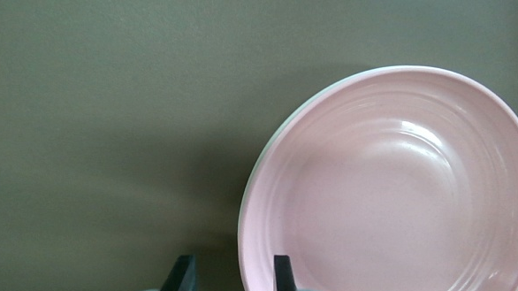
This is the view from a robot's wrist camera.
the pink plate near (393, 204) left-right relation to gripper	right
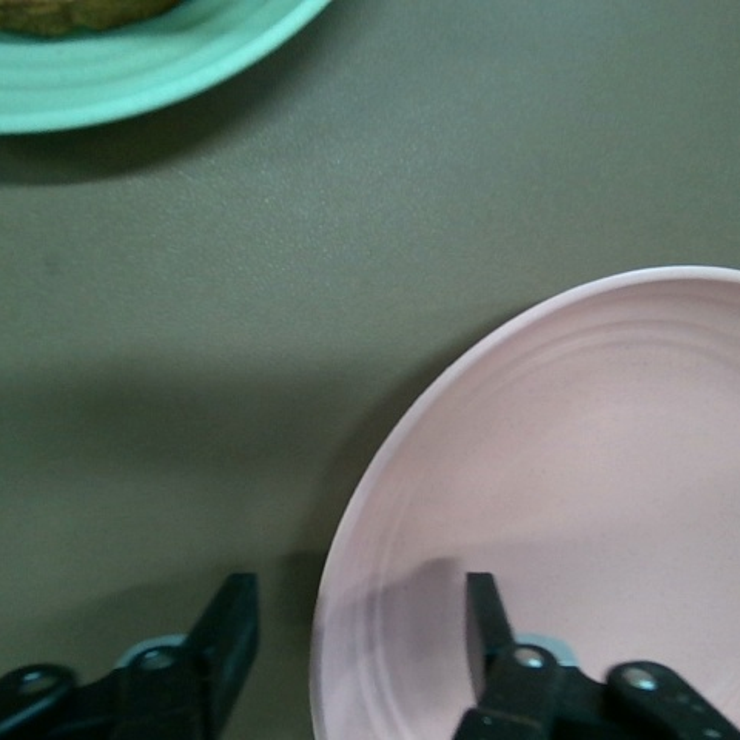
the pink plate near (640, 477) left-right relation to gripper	right
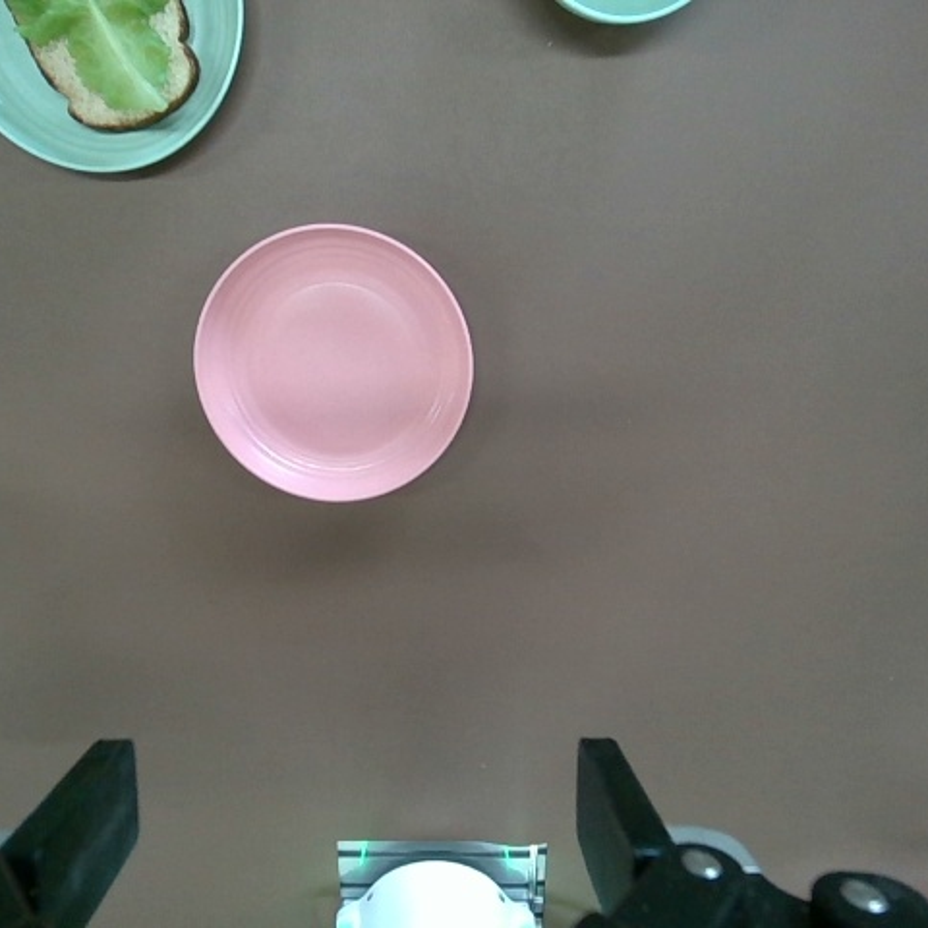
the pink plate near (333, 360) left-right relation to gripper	left
